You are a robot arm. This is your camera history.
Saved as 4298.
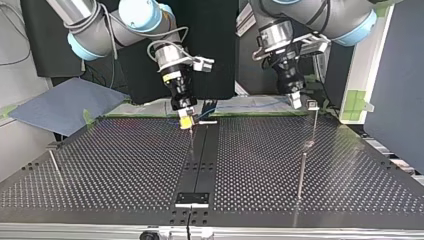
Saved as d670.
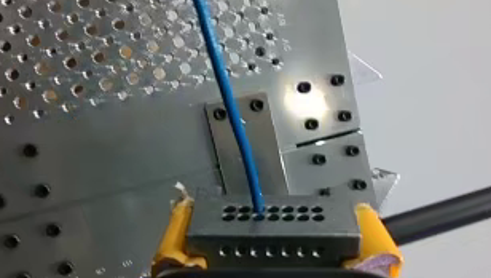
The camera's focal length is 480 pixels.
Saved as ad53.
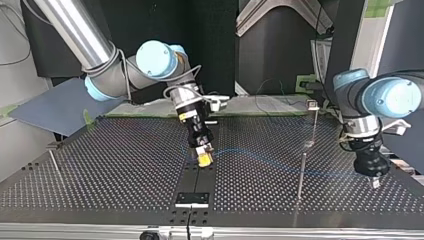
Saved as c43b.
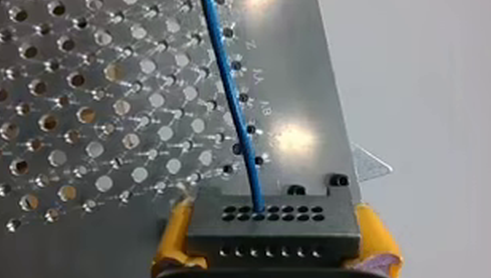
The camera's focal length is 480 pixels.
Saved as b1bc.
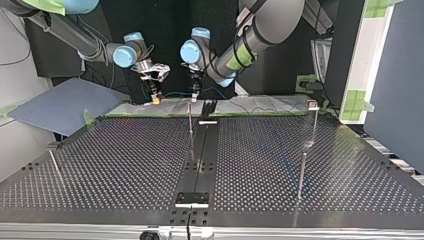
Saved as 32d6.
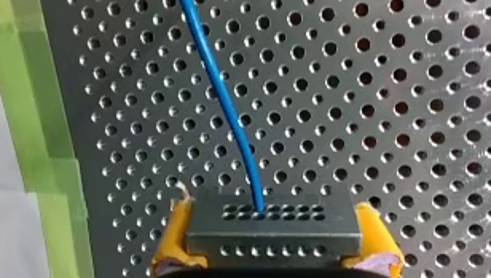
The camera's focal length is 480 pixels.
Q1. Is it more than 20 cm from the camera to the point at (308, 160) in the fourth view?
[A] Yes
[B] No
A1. A

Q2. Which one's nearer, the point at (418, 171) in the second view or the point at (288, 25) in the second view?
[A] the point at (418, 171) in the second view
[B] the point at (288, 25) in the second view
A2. B

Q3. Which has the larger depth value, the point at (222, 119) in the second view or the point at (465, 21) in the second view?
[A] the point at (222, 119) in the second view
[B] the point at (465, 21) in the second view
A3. B

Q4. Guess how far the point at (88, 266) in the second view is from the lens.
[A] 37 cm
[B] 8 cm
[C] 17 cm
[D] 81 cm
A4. A

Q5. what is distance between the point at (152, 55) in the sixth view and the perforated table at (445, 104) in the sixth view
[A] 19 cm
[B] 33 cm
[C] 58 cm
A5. A

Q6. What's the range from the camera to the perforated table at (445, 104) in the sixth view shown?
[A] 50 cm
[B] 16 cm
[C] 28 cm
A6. C

